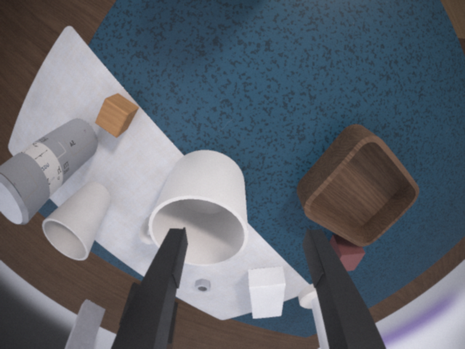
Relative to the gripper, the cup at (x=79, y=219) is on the left.
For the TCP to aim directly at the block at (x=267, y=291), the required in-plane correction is 4.7cm right and 23.5cm down.
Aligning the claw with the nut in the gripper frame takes 6.0cm left and 25.3cm down.
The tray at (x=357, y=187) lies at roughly 25.7cm from the camera.
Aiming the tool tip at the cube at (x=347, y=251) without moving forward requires 15.5cm right and 14.6cm down.
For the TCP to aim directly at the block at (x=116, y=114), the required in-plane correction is 11.8cm left and 4.3cm up.
